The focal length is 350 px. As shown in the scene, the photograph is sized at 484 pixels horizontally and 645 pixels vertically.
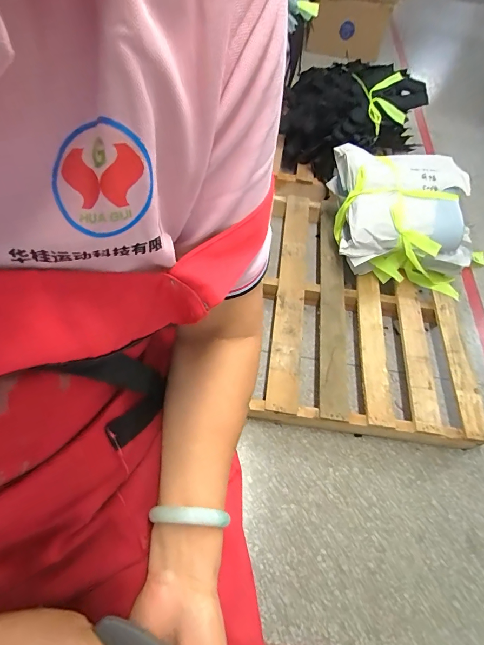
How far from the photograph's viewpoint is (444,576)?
915mm

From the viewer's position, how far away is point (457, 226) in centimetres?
122.1

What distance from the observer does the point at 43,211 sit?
0.506 ft

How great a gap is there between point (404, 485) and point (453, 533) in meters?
0.165

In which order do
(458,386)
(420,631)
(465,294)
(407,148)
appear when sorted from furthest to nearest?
1. (407,148)
2. (465,294)
3. (458,386)
4. (420,631)

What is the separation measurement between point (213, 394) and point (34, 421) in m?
0.138

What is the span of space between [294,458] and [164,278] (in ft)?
3.191

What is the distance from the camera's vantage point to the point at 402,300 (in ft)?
4.303

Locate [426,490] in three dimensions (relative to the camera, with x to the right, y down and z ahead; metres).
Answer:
(0.543, 0.495, 1.036)

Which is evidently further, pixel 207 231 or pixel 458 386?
pixel 458 386

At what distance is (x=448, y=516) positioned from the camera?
1000 millimetres

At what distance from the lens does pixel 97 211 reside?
15.3 centimetres

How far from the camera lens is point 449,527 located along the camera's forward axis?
3.233 ft

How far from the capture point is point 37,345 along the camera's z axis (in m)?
0.166

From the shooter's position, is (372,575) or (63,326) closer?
(63,326)

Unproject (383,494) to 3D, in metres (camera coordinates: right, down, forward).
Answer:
(0.404, 0.496, 1.009)

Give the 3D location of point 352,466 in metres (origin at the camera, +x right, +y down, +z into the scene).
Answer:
(0.329, 0.429, 1.048)

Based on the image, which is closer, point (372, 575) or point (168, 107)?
point (168, 107)

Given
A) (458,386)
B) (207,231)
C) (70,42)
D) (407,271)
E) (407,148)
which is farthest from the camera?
(407,148)

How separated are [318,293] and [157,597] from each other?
1134mm

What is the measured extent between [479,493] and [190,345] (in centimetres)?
114.1

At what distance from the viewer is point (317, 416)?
3.354ft

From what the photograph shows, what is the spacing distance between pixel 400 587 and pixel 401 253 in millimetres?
979
